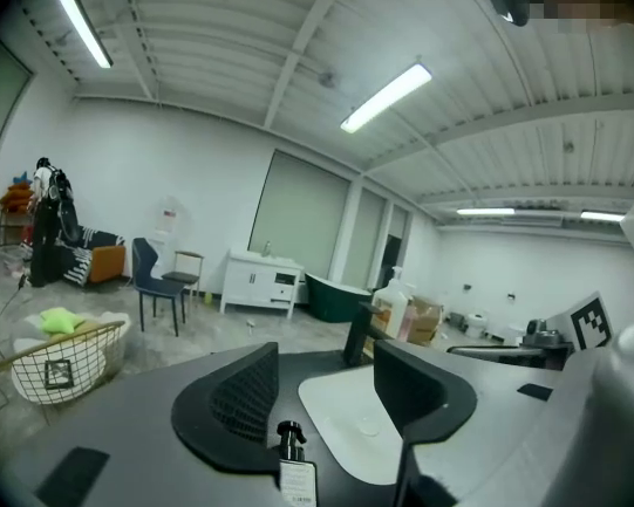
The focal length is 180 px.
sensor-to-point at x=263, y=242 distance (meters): 2.8
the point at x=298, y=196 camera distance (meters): 3.0
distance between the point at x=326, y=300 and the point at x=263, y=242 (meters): 1.4
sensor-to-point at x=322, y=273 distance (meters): 3.4
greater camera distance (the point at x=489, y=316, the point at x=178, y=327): point at x=489, y=316
